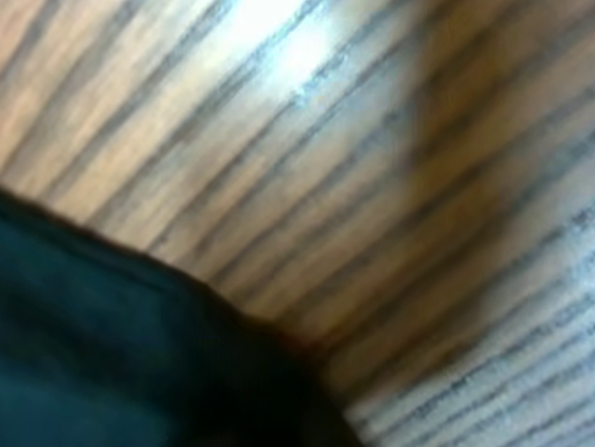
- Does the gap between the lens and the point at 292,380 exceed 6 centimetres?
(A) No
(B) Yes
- B
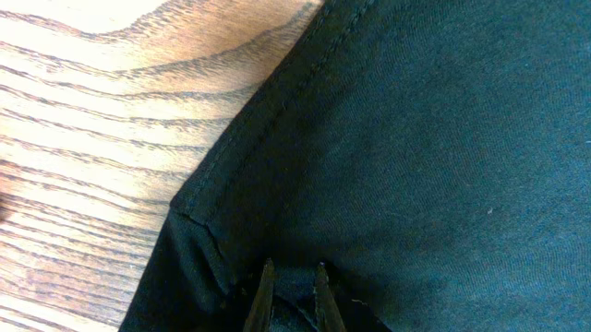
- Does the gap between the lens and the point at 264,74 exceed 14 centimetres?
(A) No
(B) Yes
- A
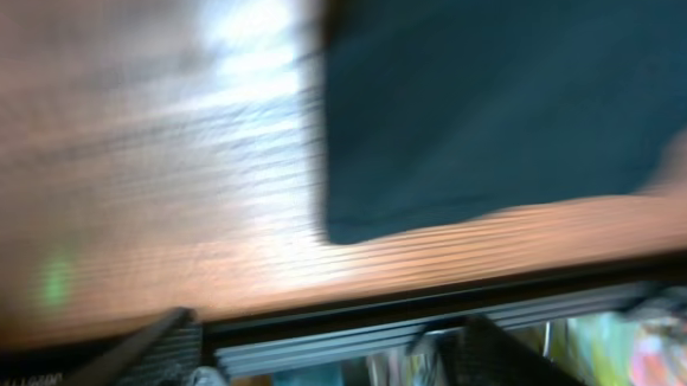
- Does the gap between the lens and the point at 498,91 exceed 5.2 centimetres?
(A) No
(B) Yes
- B
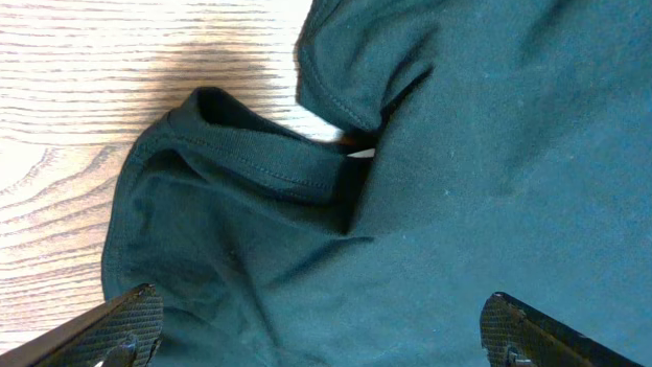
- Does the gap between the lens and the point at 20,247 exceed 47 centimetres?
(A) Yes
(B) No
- B
